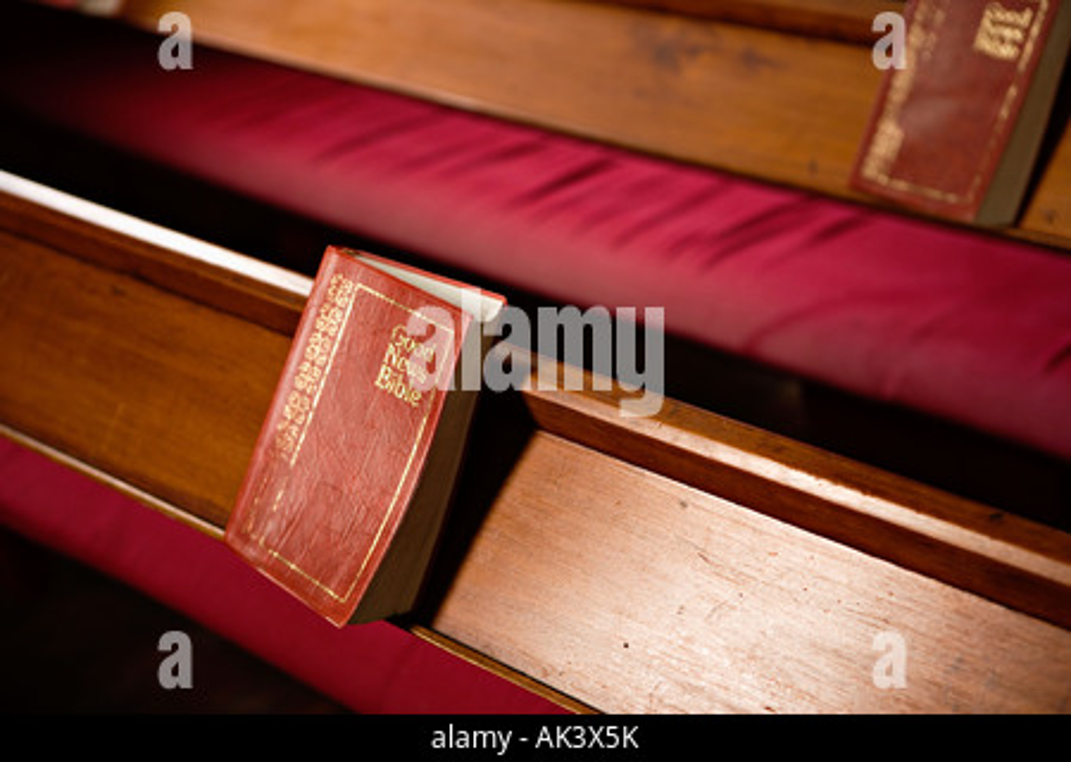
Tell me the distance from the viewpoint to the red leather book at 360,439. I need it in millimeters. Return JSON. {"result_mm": 589}
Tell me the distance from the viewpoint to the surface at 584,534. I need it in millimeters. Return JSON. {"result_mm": 605}
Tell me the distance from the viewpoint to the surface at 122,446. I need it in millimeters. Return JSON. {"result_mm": 719}
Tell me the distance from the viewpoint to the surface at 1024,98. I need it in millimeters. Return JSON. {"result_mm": 766}
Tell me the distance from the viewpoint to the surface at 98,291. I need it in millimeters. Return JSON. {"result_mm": 748}
